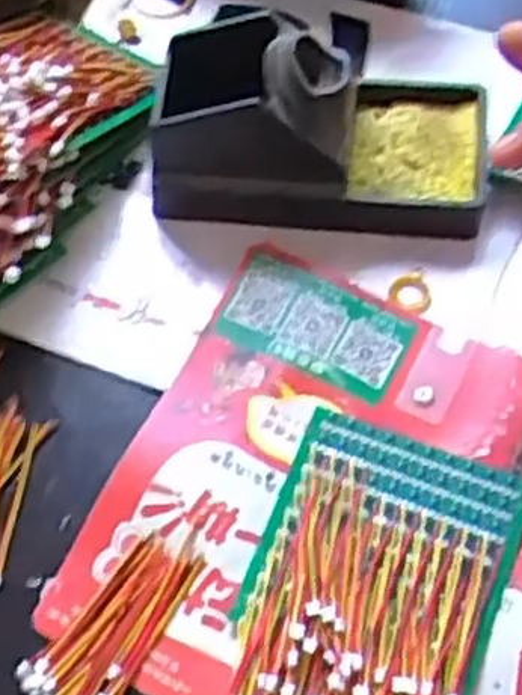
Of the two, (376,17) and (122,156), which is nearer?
(122,156)

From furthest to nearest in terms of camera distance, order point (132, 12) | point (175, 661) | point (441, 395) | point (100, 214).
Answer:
1. point (132, 12)
2. point (100, 214)
3. point (441, 395)
4. point (175, 661)

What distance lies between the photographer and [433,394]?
0.441 metres

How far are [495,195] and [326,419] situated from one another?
0.129 metres

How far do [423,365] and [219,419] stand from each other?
0.299 feet

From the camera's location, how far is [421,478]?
42.1cm

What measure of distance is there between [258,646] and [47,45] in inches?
12.03

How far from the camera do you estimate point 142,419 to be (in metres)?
0.449

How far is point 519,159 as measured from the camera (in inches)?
15.11

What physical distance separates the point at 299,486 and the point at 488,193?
15.8 centimetres

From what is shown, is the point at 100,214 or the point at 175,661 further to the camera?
the point at 100,214

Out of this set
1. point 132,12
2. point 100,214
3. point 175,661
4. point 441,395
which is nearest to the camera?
point 175,661

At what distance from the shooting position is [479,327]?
46.0 cm

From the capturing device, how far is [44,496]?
43.2cm

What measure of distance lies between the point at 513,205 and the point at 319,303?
99 millimetres

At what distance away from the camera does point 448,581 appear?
1.319 feet

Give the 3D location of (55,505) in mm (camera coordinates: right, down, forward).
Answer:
(-89, 68, 430)

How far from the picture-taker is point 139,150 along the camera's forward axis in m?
0.506

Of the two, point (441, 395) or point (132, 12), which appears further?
point (132, 12)

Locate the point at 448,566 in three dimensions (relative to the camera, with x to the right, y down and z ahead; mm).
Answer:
(74, 87, 408)

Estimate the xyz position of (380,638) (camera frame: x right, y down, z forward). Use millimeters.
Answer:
(45, 111, 387)

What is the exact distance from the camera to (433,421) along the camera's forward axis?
43.5 cm

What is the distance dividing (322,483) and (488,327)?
105mm
